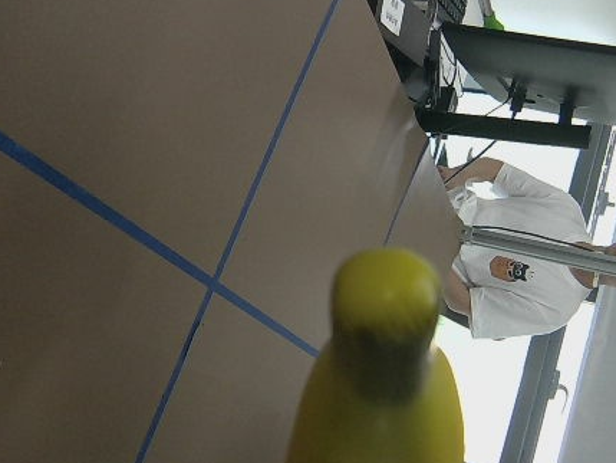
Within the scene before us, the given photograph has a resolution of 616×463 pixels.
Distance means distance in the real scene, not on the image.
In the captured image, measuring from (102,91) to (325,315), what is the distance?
501 millimetres

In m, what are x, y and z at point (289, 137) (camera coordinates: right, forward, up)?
(-0.020, 0.707, 0.100)

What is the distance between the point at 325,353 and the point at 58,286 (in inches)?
15.40

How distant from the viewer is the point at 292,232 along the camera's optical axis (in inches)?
29.90

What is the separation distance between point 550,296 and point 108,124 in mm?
1789

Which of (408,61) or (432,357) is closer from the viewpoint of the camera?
(432,357)

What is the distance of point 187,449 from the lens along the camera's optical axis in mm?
668

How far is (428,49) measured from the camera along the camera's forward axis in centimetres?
117.7

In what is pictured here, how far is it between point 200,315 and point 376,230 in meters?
0.416

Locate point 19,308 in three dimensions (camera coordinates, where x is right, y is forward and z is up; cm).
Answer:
(-19.5, 44.6, -5.2)

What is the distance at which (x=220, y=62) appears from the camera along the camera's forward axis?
0.578m

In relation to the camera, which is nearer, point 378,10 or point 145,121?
point 145,121

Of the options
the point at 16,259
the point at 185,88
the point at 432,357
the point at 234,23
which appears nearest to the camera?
the point at 432,357

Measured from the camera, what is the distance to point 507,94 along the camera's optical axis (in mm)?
1205

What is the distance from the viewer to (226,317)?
67.7 centimetres

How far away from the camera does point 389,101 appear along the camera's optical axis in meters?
0.930

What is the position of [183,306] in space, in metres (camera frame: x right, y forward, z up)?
(-0.114, 0.609, -0.069)

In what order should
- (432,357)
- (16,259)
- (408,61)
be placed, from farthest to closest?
(408,61), (16,259), (432,357)

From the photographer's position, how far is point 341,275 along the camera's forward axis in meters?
0.113

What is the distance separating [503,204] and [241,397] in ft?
5.307

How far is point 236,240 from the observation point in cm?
66.2

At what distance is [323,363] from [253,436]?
69.5cm

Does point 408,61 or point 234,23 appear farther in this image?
point 408,61
